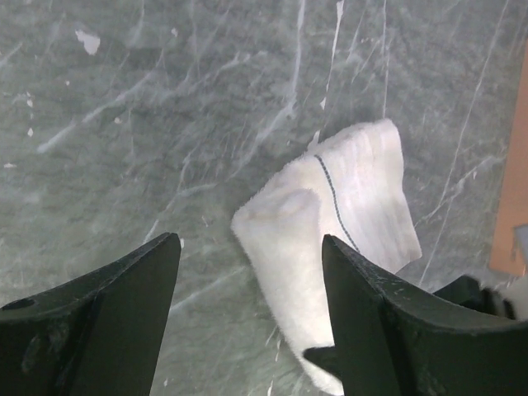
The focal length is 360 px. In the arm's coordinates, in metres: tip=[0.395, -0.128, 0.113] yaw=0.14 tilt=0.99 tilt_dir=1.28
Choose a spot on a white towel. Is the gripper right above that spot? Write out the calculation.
White towel: pixel (333, 194)
Going straight down, the gripper lands at: (169, 222)
Gap right in the picture ≈ 0.127 m
Gap up in the picture ≈ 0.019 m
Picture right, in the arm's axes = (cos(yaw), sin(yaw)) = (cos(0.14), sin(0.14)) = (0.990, 0.140)
Picture up, in the arm's axes = (-sin(yaw), cos(yaw)) = (-0.140, 0.990)
Move = gap right × picture right + gap up × picture up = 0.127 × (0.990, 0.140) + 0.019 × (-0.140, 0.990) = (0.123, 0.037) m
Target = tip + move = (0.395, -0.128) + (0.123, 0.037) = (0.518, -0.091) m
Distance to move = √(0.123² + 0.037²) = 0.128 m
Lined up (within 0.02 m)? 0.128 ≥ 0.02, so no
